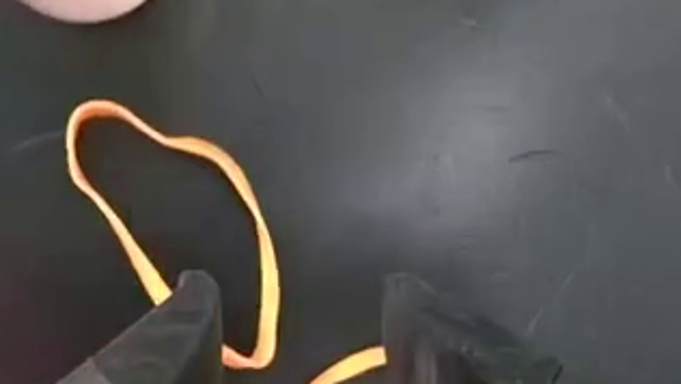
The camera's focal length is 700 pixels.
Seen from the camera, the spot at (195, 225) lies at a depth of 6.8 inches.
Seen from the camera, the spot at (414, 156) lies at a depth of 7.2 inches.
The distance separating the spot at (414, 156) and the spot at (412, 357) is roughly 3.7 inches.
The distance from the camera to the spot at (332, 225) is 7.1 inches.
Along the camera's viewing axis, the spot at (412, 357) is 3.7 inches out.
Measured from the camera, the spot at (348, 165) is 7.1 inches away.
